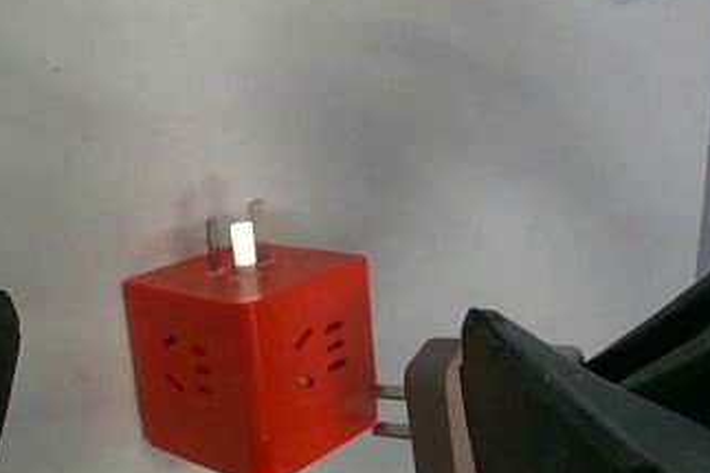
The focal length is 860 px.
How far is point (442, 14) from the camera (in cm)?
40.8
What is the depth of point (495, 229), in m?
0.46
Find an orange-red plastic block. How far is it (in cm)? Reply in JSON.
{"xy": [253, 364], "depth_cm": 24.8}
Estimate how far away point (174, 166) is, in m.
0.30
